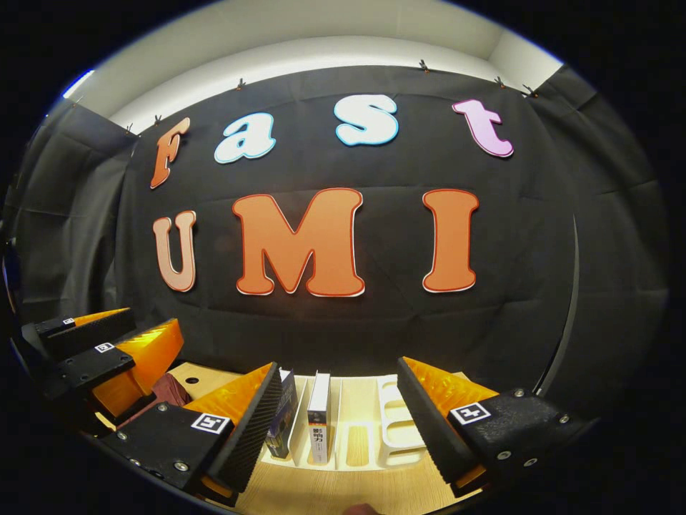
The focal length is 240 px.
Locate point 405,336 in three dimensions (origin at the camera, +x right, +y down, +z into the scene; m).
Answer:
(0.181, 0.253, 0.606)

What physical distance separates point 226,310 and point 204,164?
0.551m

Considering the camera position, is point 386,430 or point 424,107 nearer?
point 386,430

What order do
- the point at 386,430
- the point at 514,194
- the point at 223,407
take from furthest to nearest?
the point at 514,194 > the point at 386,430 > the point at 223,407

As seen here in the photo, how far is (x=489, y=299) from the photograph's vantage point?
0.570m

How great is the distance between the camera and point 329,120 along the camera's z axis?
597mm

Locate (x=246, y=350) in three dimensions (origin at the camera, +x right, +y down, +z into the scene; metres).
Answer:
(-0.308, 0.340, 0.646)

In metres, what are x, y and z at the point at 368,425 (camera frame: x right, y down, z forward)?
(0.074, 0.479, 0.432)

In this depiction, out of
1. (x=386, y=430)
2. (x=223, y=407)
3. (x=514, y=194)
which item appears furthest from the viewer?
(x=514, y=194)

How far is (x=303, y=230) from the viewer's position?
0.567m

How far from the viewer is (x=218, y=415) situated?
0.223 feet

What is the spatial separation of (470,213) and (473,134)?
0.322 metres

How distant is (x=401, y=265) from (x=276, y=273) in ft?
1.062

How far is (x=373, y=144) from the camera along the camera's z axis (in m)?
0.576

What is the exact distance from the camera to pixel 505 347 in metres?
0.590

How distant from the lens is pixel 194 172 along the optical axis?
62.1 cm

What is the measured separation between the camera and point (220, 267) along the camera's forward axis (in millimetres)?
598

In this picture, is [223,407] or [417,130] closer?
[223,407]

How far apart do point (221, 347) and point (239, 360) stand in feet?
0.261

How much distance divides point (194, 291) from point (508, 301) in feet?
3.246

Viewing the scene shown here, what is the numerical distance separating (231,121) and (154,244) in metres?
0.591

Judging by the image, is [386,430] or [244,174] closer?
[386,430]

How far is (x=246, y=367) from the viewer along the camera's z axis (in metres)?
0.670
